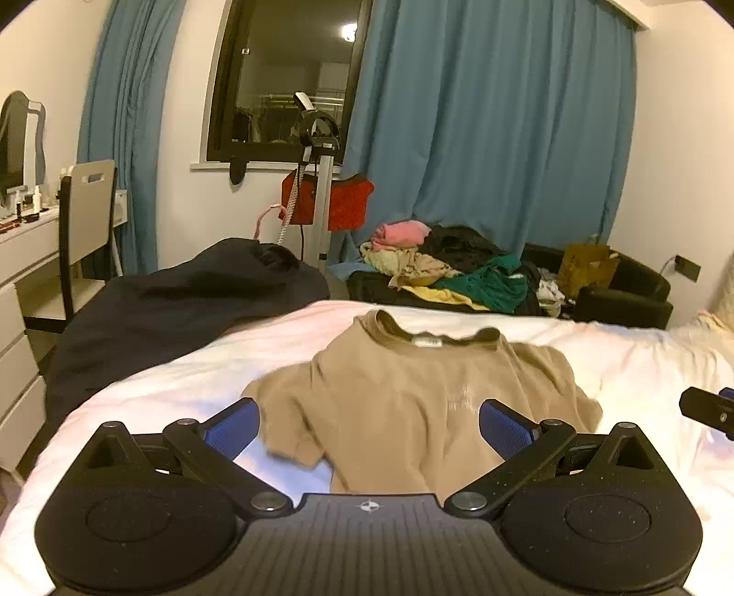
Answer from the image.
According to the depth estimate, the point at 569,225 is 1.60 metres from the camera.
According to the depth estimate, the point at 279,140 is 1.41 metres from the camera.
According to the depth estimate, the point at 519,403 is 0.42 metres from the camera.
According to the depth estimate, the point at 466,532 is 0.05 metres from the camera.
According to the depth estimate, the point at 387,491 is 0.28 metres from the camera.
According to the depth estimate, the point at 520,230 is 1.57 metres from the camera.
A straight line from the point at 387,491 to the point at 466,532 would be 0.26 metres long.
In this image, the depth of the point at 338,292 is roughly 1.34 metres.
